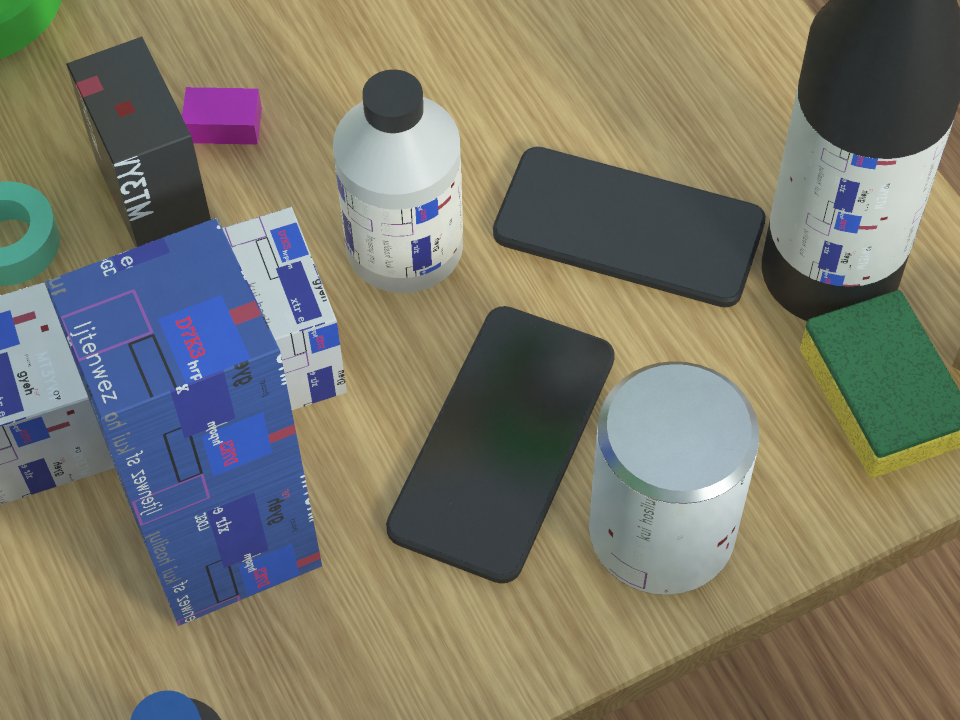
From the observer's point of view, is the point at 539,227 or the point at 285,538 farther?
the point at 539,227

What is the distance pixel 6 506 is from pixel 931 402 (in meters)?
0.475

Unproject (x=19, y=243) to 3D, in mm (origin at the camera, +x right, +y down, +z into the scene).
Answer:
(-251, -63, 1032)

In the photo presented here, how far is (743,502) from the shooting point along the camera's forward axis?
2.936 ft

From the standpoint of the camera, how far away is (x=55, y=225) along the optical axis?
1.046m

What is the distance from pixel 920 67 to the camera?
85.0 centimetres

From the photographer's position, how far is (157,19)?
1.137 meters

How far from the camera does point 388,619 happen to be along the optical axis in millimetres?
938

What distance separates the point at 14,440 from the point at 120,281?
6.85 inches

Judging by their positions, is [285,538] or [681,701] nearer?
[285,538]

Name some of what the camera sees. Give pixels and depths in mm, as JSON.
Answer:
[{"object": "box", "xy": [139, 141], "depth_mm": 981}, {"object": "block", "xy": [222, 115], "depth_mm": 1077}]

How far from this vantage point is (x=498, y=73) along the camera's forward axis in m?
1.113

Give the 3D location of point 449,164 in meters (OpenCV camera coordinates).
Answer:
(-0.015, -0.099, 0.964)

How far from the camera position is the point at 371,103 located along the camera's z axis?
936 mm

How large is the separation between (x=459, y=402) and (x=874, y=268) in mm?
225

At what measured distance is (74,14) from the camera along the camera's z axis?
3.741 ft

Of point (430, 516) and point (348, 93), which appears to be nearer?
point (430, 516)

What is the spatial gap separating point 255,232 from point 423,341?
0.113m
